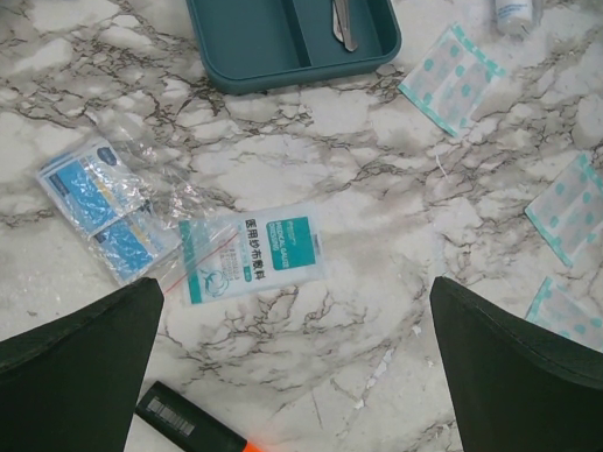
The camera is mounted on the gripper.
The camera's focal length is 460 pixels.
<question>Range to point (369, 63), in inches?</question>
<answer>Around 14 in</answer>
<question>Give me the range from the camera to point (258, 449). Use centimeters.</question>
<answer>Around 30 cm</answer>
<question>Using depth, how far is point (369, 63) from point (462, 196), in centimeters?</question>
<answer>Around 13 cm</answer>
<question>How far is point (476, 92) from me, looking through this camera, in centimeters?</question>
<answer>Around 40 cm</answer>
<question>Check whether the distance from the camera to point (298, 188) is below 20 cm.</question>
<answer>No</answer>
